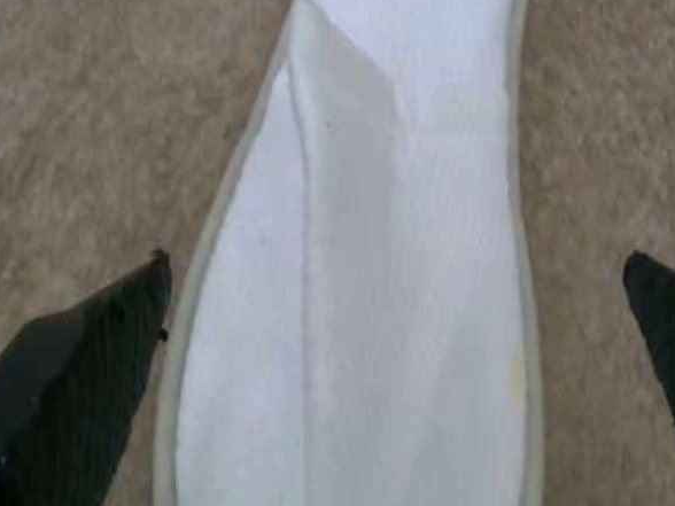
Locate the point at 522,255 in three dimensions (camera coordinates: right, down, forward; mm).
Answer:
(57, 1, 167)

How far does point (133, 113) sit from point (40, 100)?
0.03 metres

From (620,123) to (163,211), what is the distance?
0.16 m

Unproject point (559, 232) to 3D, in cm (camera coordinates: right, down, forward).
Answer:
(7.4, -0.5, 18.0)

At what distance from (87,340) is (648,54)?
0.693 ft

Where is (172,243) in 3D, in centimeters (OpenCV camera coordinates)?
(-5.3, -0.2, 17.8)

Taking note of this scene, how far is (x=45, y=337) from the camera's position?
88 mm

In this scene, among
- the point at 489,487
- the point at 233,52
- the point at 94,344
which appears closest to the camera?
the point at 94,344

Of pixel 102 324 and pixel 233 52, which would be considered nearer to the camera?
pixel 102 324

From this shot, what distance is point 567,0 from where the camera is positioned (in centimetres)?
21.5

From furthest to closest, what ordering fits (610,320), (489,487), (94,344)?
1. (610,320)
2. (489,487)
3. (94,344)

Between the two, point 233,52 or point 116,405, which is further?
point 233,52

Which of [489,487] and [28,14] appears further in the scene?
[28,14]

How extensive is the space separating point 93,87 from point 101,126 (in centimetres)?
1.2

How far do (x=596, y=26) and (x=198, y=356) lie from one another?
0.574ft

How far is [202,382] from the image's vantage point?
153 millimetres

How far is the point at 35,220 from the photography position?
0.17m

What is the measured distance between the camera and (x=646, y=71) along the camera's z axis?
20.6 centimetres

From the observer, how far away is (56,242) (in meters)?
0.17

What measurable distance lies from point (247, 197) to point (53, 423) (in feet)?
0.31

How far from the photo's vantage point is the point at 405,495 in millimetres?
140

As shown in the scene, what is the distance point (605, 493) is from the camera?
0.15 meters

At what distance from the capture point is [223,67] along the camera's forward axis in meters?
0.20
